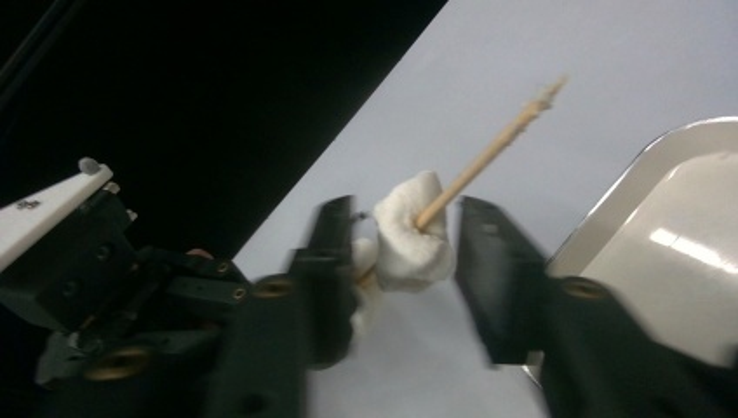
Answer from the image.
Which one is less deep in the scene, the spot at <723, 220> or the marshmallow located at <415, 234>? marshmallow located at <415, 234>
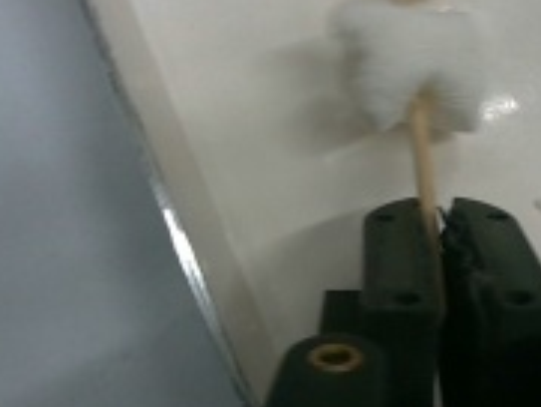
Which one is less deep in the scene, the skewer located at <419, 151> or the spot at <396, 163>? skewer located at <419, 151>
